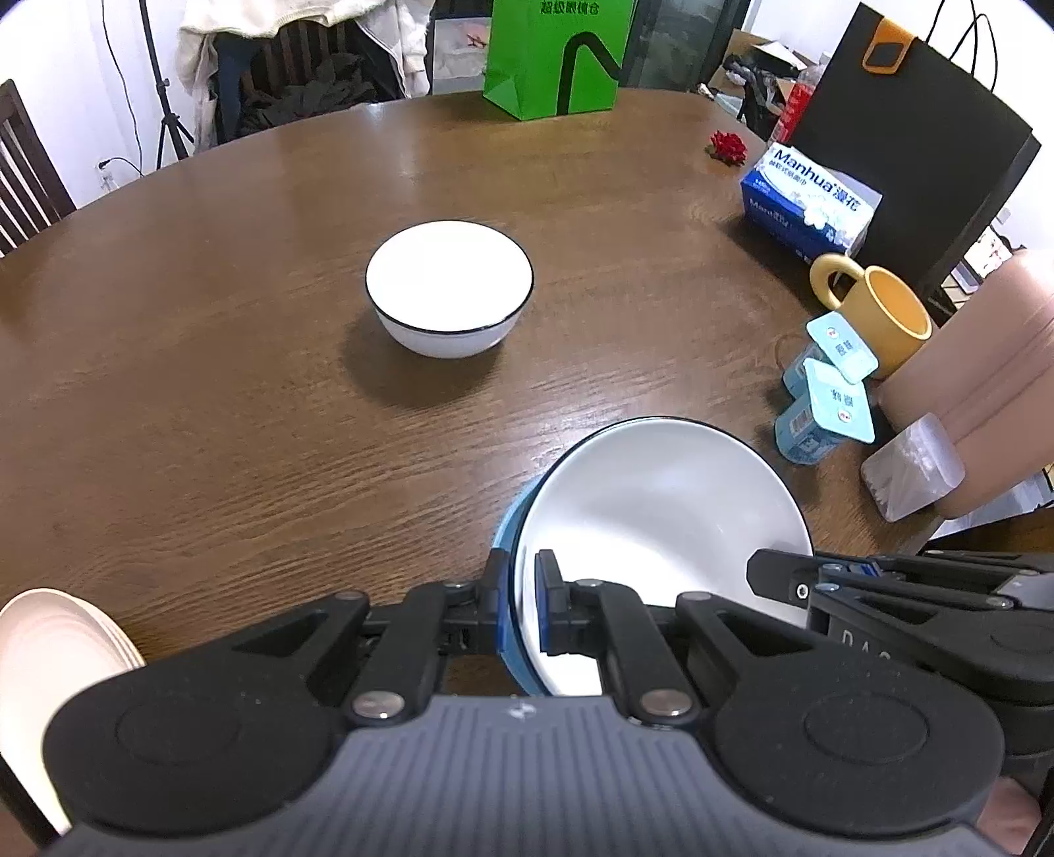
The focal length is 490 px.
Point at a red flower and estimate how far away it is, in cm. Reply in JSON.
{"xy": [726, 147], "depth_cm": 56.9}
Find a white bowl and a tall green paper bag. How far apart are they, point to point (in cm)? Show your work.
White bowl: pixel (448, 287), depth ≈ 36.9 cm
Tall green paper bag: pixel (554, 55), depth ≈ 49.0 cm
Offset across the image ≈ 38.6 cm
Depth offset = 49.0 - 36.9 = 12.1 cm
Total distance = √(offset across the image² + depth offset²) = √(38.6² + 12.1²) = 40.5 cm
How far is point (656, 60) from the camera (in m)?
2.039
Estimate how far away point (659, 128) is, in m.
0.610
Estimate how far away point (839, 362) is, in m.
0.329
